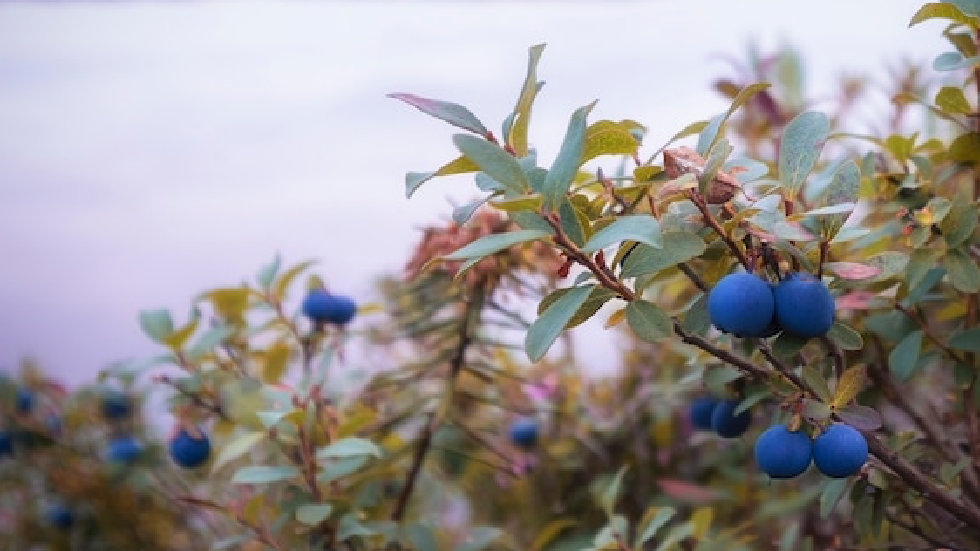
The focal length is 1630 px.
Roughly how far is the green leaf @ [567, 159] from the ripe blueberry @ [741, 304] in the actual scene?
A. 5 cm
B. 3 cm
C. 2 cm
D. 9 cm
Answer: B. 3 cm
